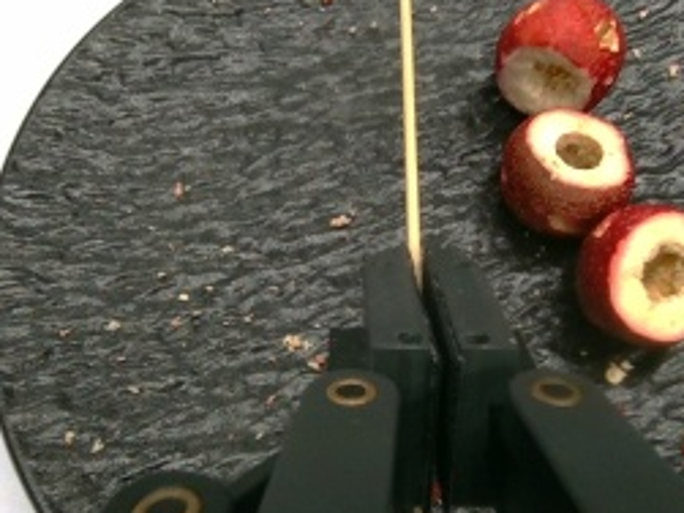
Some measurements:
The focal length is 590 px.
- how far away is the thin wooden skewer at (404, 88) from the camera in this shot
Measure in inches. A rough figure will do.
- 6 in
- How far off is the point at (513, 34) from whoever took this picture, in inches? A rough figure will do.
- 6 in
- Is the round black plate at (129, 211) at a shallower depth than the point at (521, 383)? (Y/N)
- N
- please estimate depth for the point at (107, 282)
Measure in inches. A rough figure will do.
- 5 in
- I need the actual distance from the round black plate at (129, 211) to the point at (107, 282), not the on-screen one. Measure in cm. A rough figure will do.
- 2 cm
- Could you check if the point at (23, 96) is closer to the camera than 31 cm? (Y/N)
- Y
